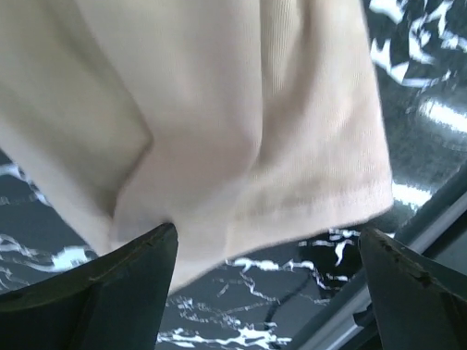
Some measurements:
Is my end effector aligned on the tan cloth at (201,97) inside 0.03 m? No.
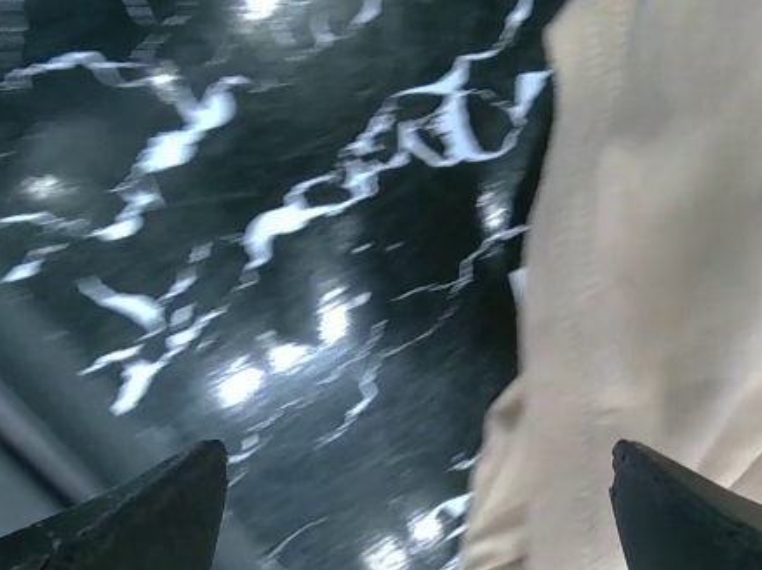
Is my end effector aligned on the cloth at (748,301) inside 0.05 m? No.
